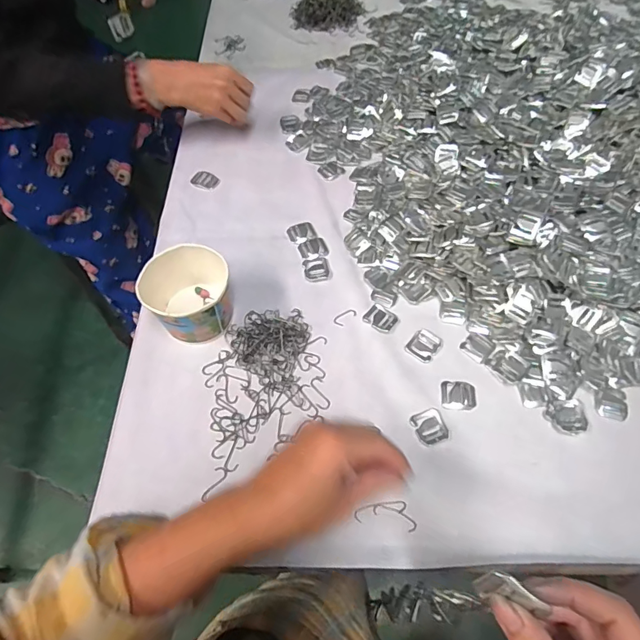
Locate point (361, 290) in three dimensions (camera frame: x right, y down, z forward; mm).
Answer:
(51, -36, 544)

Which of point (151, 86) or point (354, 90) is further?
point (354, 90)

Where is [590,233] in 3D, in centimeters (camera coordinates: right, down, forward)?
(30.5, -9.7, 50.4)

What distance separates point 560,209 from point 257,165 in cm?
41.2

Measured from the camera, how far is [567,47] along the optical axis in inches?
25.37

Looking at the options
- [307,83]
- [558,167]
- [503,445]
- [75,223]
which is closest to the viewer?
[503,445]

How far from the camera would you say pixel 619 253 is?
19.42 inches

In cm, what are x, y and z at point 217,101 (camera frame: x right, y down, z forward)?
(-13.9, -29.7, 60.7)

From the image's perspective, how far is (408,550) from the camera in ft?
1.312

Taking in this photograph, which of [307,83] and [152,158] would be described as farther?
[152,158]

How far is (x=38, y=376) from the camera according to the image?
135.5 centimetres

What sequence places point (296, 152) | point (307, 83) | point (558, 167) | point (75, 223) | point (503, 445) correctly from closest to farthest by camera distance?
point (503, 445), point (558, 167), point (296, 152), point (307, 83), point (75, 223)

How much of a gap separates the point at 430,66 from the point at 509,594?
0.717 meters

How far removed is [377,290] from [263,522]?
0.319 m

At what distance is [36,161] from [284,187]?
1.485ft

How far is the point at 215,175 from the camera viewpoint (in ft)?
2.139

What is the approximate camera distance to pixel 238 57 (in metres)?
0.810

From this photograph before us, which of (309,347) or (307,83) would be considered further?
(307,83)

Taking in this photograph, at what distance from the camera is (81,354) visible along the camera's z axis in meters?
1.378

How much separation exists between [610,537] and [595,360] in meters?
0.177

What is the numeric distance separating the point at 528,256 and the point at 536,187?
130mm

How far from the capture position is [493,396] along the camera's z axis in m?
0.474

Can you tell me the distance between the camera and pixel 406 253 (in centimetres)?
55.7
